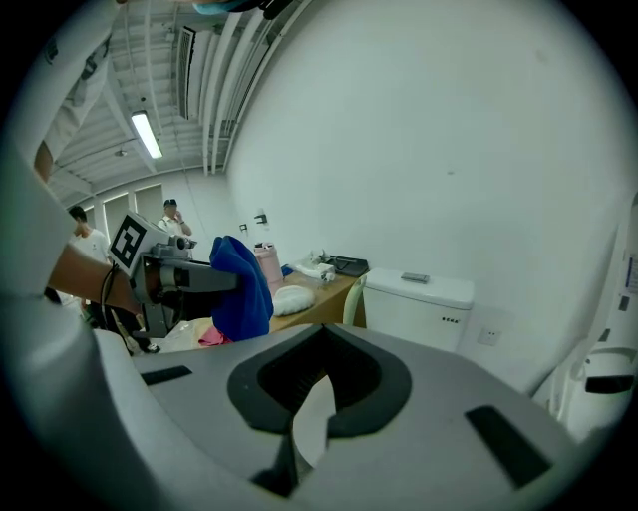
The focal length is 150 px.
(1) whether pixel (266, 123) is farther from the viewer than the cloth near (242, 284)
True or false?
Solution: true
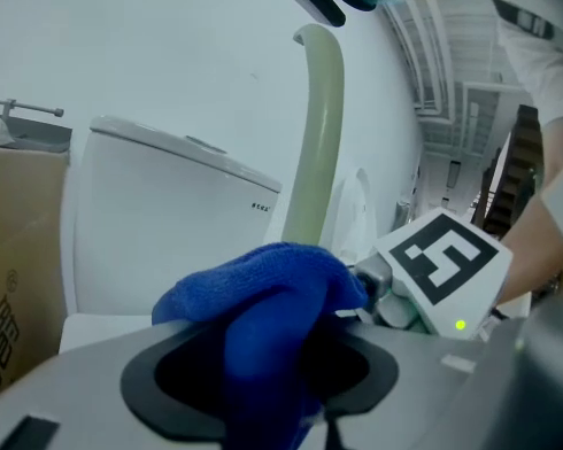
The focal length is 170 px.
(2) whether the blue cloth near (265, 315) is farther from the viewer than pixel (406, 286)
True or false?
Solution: false
